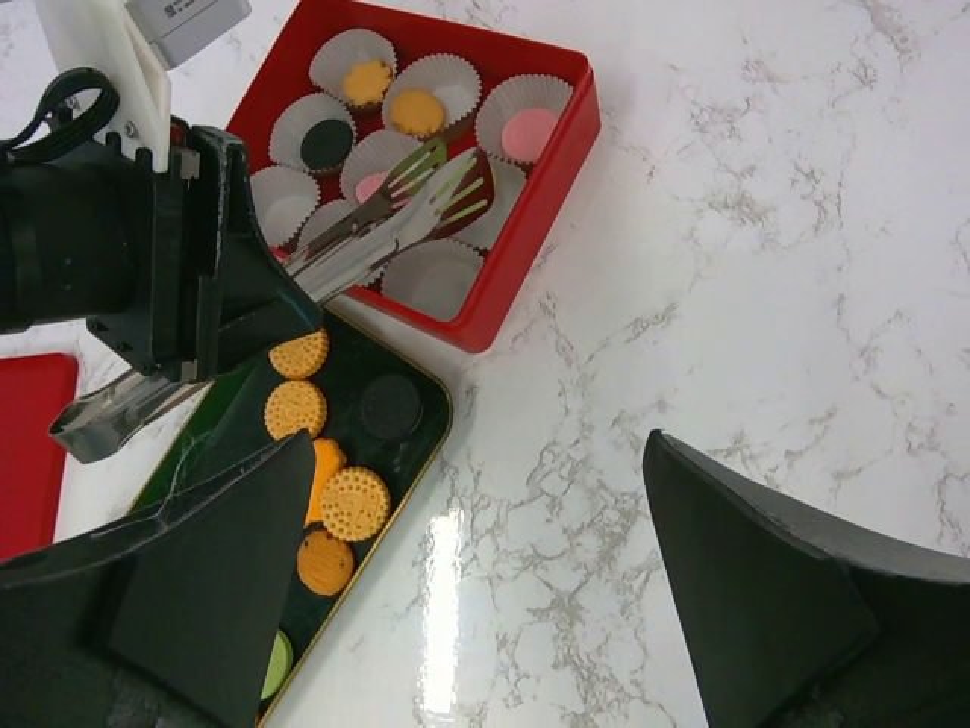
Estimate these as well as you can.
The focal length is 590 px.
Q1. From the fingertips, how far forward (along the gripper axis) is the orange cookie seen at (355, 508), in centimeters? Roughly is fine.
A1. That'd be 10 cm.

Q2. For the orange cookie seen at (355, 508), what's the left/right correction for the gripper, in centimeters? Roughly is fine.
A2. Around 8 cm left.

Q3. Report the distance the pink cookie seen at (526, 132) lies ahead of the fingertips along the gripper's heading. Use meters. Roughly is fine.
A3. About 0.33 m along the axis.

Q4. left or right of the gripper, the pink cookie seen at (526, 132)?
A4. It's right for the pink cookie seen at (526, 132).

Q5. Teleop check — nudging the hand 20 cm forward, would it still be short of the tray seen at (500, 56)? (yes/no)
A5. Yes

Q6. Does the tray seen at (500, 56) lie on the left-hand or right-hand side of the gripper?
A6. Right!

